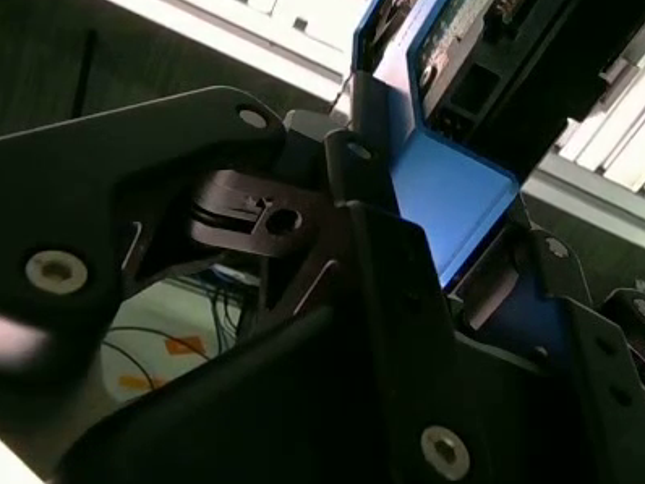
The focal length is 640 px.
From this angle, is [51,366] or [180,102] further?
[180,102]

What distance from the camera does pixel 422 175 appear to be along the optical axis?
128 millimetres

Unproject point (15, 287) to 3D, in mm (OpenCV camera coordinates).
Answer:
(-30, 4, 67)

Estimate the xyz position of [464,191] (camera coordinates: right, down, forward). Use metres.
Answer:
(0.029, -0.010, 0.128)

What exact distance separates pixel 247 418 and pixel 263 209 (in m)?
0.048

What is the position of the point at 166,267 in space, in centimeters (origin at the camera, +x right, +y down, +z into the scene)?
(-2.5, 0.4, 10.5)

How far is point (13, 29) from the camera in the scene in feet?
4.228

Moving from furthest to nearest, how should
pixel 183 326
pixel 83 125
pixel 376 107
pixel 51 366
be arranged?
pixel 183 326 > pixel 376 107 > pixel 83 125 > pixel 51 366

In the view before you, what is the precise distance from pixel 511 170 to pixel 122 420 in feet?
0.300

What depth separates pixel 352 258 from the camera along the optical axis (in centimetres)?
8.9

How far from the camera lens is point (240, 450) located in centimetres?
6.5

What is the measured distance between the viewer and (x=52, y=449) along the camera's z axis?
0.221 ft

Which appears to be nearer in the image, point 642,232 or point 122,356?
point 642,232

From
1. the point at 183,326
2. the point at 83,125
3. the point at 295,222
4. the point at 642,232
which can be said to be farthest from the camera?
the point at 183,326

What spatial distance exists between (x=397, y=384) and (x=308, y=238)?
0.046m

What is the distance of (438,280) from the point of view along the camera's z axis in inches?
3.54

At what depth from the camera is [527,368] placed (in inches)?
3.71

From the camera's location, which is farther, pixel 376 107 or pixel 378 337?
pixel 376 107

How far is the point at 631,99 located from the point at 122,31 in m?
1.093

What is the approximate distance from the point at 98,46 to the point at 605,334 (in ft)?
4.446

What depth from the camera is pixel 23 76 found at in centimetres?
135.0

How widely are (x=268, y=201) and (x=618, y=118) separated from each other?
0.389 m

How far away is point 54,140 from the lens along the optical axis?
8.5 centimetres
